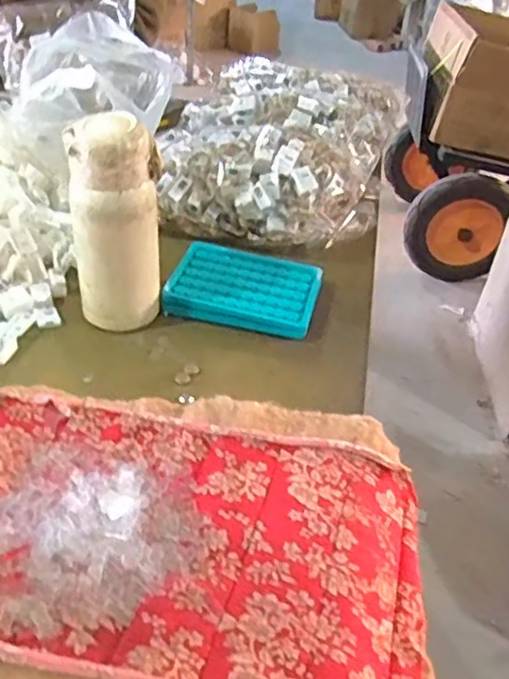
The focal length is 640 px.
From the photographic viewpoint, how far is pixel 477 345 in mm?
1617

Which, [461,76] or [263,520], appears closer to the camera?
[263,520]

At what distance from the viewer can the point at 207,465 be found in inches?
17.28

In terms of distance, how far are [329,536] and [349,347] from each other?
0.195 m

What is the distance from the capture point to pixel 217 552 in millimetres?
391

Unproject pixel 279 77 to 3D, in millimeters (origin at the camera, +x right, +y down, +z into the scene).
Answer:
(33, -345, 824)

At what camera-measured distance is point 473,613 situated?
1.114 metres

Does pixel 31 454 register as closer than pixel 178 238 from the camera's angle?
Yes

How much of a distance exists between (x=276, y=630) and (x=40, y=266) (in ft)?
1.274

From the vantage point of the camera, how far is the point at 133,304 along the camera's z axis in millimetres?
536

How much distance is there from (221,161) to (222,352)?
0.706ft

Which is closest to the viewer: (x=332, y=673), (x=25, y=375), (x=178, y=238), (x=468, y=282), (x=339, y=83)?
(x=332, y=673)

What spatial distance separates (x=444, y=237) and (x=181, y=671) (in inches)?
64.31

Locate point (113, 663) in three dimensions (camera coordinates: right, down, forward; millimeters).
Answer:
(-71, 164, 335)

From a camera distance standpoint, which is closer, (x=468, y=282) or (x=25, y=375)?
(x=25, y=375)

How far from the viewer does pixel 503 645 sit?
3.517ft

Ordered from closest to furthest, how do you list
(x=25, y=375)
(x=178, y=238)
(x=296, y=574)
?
(x=296, y=574) < (x=25, y=375) < (x=178, y=238)

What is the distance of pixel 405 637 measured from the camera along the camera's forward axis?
0.380 meters

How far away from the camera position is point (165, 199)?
64.7cm

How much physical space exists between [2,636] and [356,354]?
0.332m

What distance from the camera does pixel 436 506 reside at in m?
1.269

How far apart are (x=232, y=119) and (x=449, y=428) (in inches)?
36.90

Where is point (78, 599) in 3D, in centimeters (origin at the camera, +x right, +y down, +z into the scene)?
(-9.7, 14.2, 36.3)
